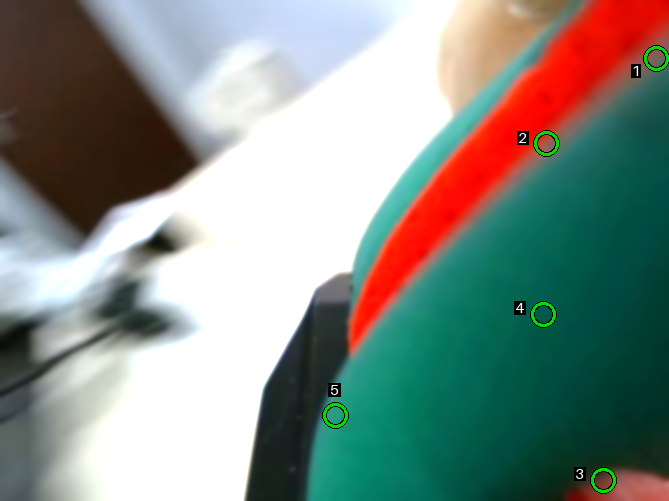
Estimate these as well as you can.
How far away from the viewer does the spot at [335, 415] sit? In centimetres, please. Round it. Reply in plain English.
Its depth is about 6 centimeters.
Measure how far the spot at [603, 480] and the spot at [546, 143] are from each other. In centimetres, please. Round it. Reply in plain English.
Close to 4 centimeters.
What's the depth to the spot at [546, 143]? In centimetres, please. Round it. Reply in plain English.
It's 5 centimeters away.
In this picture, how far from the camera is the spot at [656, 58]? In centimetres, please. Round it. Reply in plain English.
I'd say 4 centimeters.
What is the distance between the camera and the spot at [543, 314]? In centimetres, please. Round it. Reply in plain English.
Estimated at 5 centimeters.
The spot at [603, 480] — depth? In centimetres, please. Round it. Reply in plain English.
Estimated at 5 centimeters.
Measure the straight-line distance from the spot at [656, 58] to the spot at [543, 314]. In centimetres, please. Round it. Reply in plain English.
Just about 3 centimeters.
